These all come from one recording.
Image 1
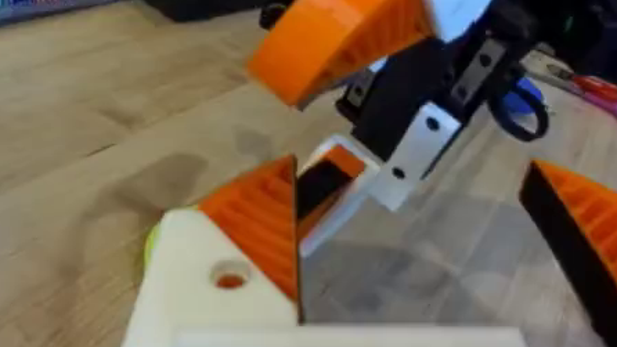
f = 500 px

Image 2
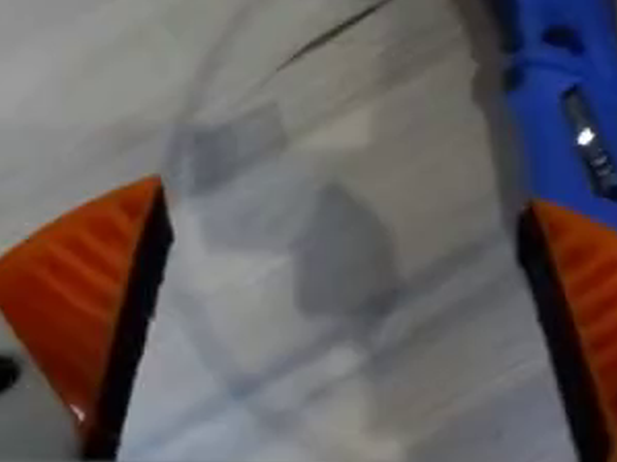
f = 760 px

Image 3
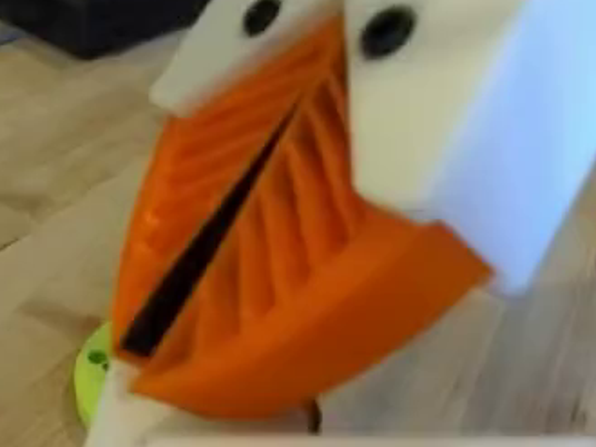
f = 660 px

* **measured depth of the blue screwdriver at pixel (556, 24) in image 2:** 290 mm
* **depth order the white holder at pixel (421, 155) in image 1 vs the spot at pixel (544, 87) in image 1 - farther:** The spot at pixel (544, 87) in image 1
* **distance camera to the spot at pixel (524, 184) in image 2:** 335 mm
